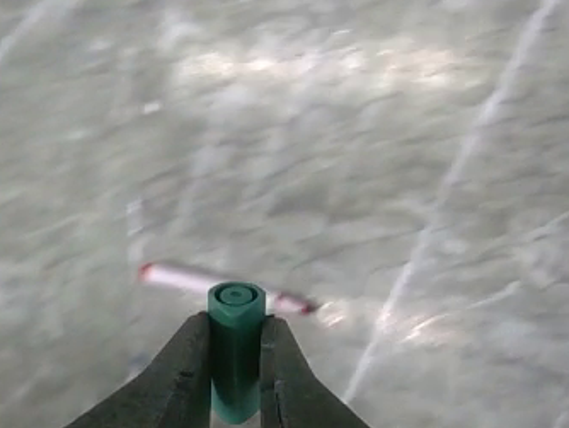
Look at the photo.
[request] More than 17 centimetres between the camera and pixel [7, 389]?
[reply] yes
[request] More than 60 centimetres between the camera and pixel [92, 302]?
[reply] no
[request] More than 20 centimetres between the camera and pixel [341, 133]?
[reply] yes
[request] More than 24 centimetres between the camera and pixel [145, 118]?
[reply] yes
[request] More than 10 centimetres between the camera and pixel [147, 132]?
[reply] yes
